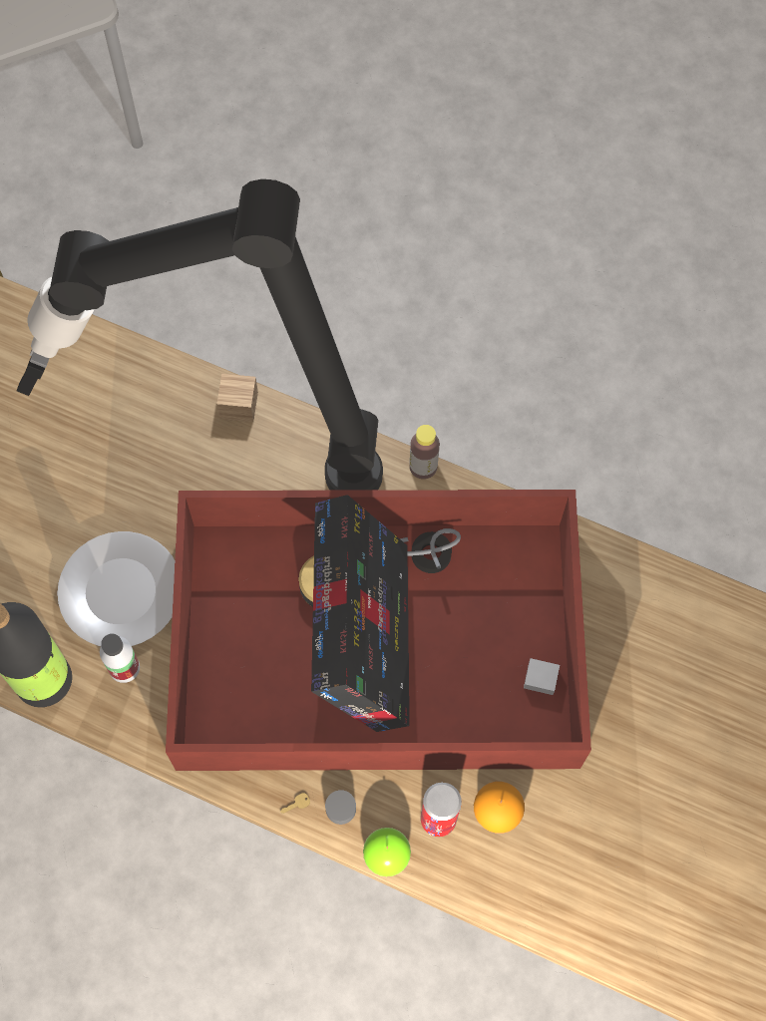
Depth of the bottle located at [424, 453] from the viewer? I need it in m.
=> 2.31 metres or so.
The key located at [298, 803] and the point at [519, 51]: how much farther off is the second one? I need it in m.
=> Estimated 1.54 metres.
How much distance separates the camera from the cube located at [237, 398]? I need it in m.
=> Around 2.39 metres.
